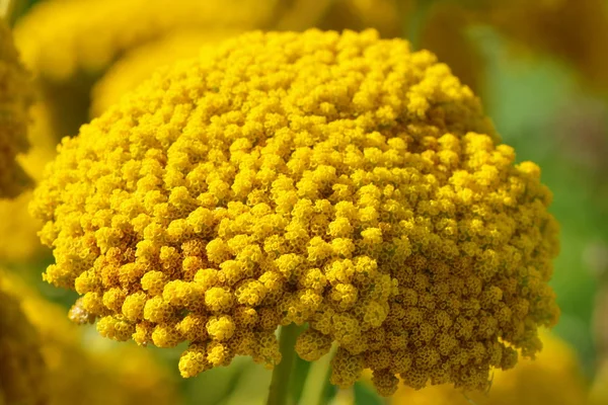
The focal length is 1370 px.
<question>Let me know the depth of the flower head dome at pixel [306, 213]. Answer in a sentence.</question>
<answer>The flower head dome at pixel [306, 213] lies at roughly 24.7cm from the camera.</answer>
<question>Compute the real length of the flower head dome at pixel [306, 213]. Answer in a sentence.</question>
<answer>The physical length of the flower head dome at pixel [306, 213] comes to roughly 9.5cm.</answer>
